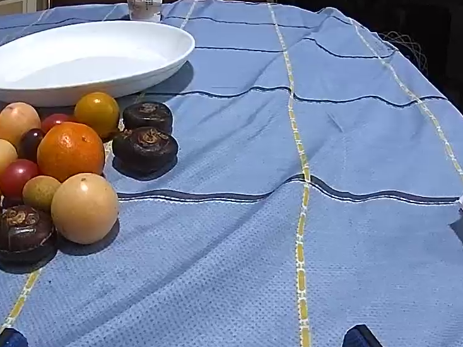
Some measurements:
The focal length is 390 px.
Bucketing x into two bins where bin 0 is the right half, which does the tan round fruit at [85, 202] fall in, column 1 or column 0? Column 1.
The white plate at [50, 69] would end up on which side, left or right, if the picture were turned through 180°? Right.
